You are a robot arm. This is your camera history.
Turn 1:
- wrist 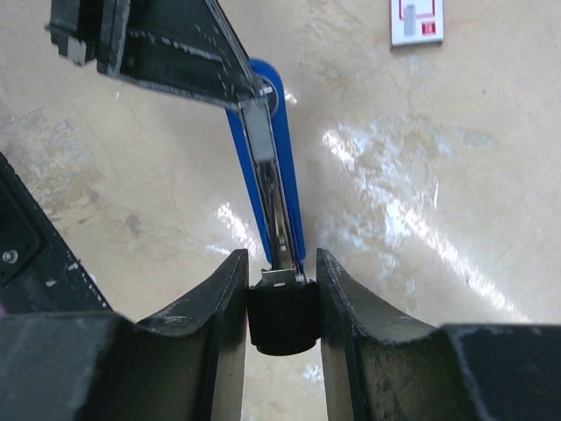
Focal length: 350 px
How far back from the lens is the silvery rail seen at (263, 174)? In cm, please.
About 19 cm
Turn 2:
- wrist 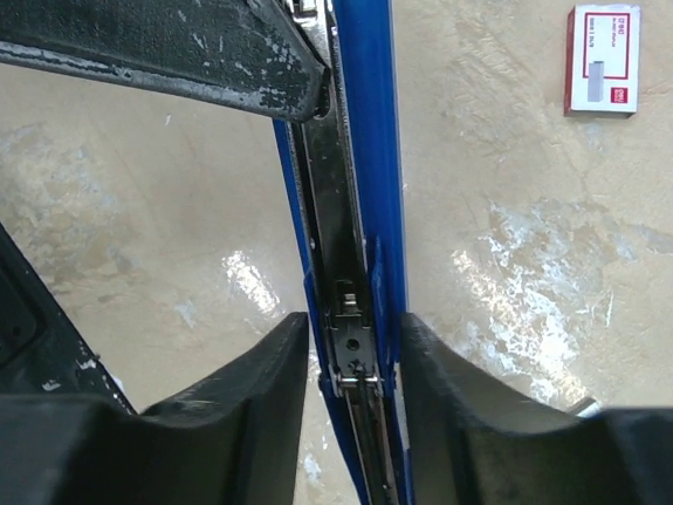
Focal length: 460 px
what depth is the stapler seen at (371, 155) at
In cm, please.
About 12 cm
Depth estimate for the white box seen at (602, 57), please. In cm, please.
About 28 cm
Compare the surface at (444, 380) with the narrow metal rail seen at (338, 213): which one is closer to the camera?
The surface at (444, 380)
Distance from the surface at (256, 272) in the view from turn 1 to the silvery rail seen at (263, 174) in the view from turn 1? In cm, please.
About 12 cm
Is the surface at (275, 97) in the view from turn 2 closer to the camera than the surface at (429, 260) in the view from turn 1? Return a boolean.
True
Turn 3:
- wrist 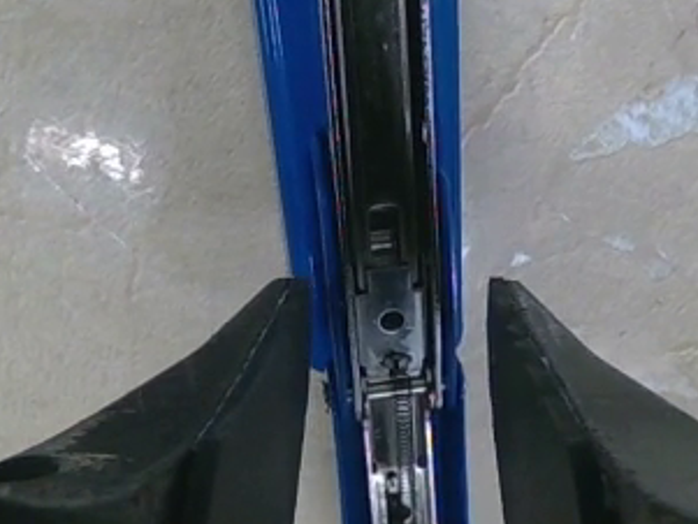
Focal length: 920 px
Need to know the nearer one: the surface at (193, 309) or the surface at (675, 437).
The surface at (675, 437)
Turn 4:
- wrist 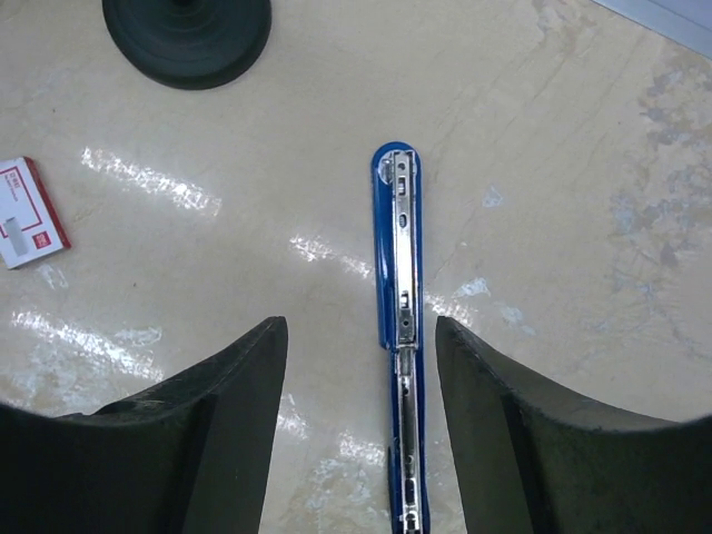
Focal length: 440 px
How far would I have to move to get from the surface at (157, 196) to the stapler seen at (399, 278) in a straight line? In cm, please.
About 18 cm
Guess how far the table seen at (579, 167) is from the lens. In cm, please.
About 34 cm
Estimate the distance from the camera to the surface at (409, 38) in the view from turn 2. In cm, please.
About 31 cm
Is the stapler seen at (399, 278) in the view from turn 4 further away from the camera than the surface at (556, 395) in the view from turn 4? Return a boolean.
True
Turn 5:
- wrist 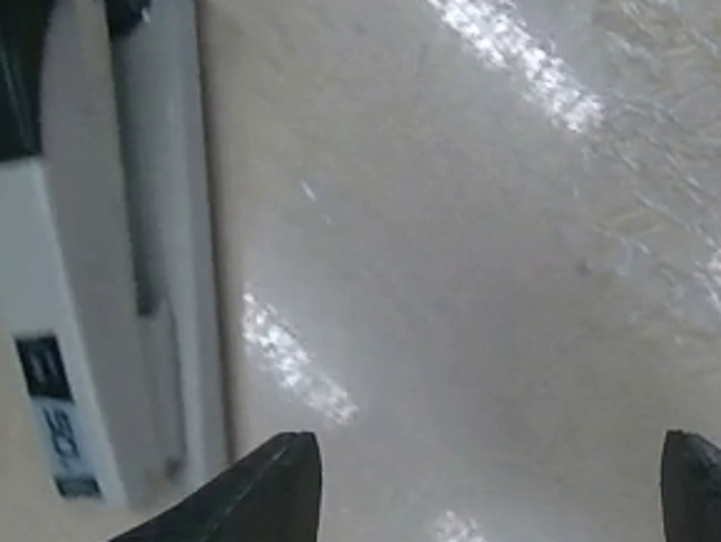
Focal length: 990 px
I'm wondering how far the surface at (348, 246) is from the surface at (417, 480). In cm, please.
About 6 cm
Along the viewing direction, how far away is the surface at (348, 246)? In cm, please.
About 26 cm
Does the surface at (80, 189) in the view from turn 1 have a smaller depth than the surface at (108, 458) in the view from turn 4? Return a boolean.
False
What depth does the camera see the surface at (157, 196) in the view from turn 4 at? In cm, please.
About 31 cm
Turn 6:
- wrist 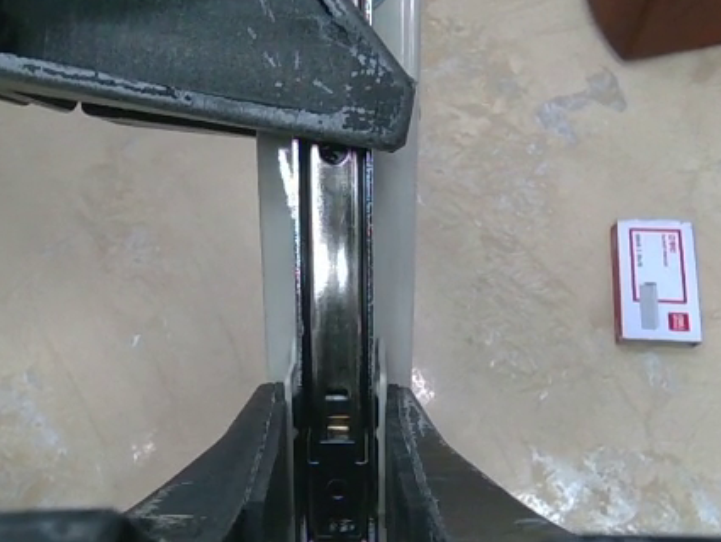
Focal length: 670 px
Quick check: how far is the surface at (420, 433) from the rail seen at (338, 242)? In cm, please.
About 4 cm
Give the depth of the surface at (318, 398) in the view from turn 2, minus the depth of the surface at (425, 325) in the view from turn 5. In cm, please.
4 cm
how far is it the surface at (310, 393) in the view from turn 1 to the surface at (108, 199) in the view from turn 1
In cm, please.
About 26 cm
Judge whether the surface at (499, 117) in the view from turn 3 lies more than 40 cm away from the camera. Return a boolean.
False
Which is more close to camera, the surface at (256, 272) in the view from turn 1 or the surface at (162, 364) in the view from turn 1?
The surface at (162, 364) in the view from turn 1
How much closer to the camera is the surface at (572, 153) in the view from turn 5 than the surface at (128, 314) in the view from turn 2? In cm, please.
8 cm
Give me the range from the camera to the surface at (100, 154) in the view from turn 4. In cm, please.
About 31 cm
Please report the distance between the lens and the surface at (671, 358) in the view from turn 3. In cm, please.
About 20 cm
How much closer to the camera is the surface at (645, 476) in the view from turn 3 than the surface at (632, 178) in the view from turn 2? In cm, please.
21 cm
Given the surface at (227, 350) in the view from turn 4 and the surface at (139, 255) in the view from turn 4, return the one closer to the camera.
The surface at (227, 350) in the view from turn 4
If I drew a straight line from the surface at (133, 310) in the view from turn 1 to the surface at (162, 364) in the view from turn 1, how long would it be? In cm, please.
About 31 cm
